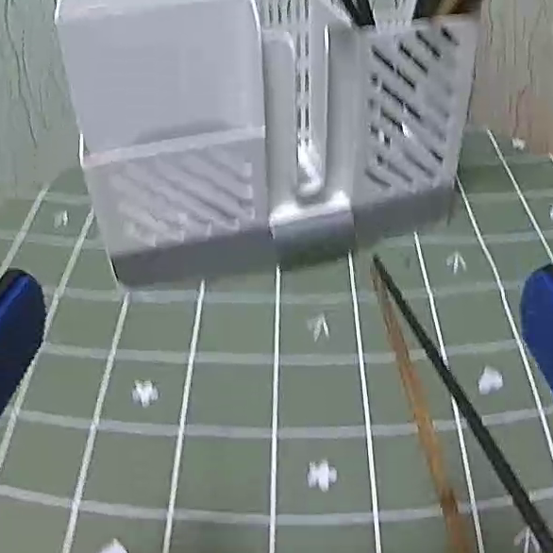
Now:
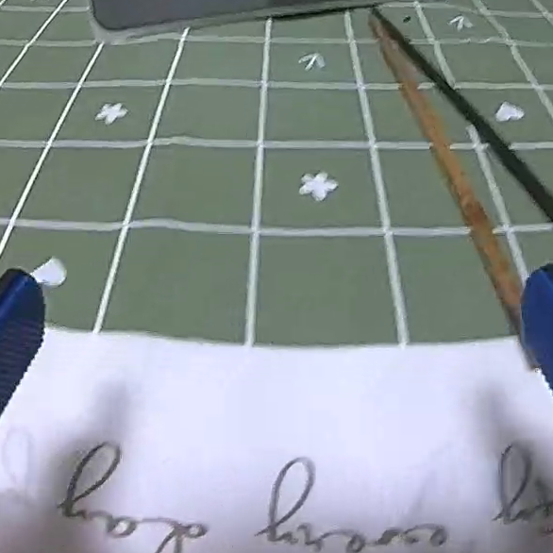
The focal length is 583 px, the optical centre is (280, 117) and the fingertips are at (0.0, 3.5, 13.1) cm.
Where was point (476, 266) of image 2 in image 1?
[444, 549]
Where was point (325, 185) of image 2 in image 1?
[327, 475]
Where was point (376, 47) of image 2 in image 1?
[375, 305]
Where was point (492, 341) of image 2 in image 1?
out of view
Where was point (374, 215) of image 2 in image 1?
[366, 501]
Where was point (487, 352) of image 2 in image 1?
out of view
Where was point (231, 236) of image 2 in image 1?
[254, 526]
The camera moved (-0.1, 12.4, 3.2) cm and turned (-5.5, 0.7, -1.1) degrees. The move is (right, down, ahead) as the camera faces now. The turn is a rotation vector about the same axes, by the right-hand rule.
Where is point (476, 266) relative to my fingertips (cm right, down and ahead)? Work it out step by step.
Match in image 1: (444, 549)
Lens distortion: too large to triangulate
Depth by eye ≈ 19.5 cm
Right of the camera ≈ 7.0 cm
Down from the camera ≈ 5.3 cm
Offset = (right, down, depth) − fingertips = (7.0, 5.3, 19.5) − (0.0, 3.5, 13.1) = (7.0, 1.8, 6.4) cm
Between the fingers? no
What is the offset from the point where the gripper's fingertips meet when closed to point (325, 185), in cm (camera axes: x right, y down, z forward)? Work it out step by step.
Match in image 1: (327, 475)
Lens distortion: too large to triangulate
Depth by eye ≈ 23.0 cm
Right of the camera = (x − centre x) × depth / focal length = (325 − 280) × 23.0 / 583 = 1.8 cm
Down from the camera = (y − centre y) × depth / focal length = (185 − 117) × 23.0 / 583 = 2.7 cm
Offset = (right, down, depth) − fingertips = (1.8, 2.7, 23.0) − (0.0, 3.5, 13.1) = (1.8, -0.8, 9.9) cm
Between the fingers? no
